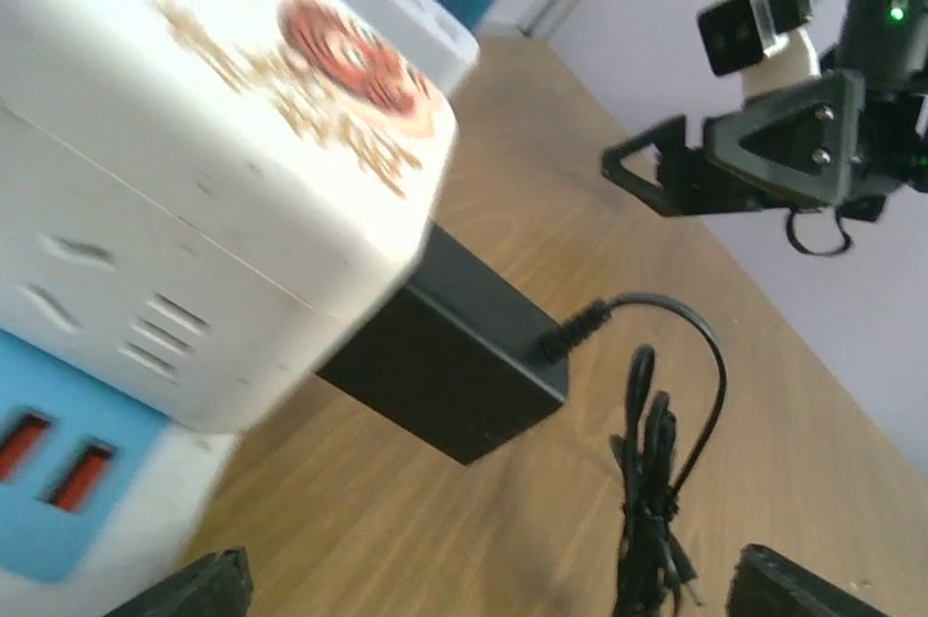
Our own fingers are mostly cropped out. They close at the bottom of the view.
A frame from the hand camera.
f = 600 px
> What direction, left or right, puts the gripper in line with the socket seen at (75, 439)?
Left
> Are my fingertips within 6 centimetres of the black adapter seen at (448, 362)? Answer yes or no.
Yes
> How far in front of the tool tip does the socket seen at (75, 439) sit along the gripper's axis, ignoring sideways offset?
0.009 metres
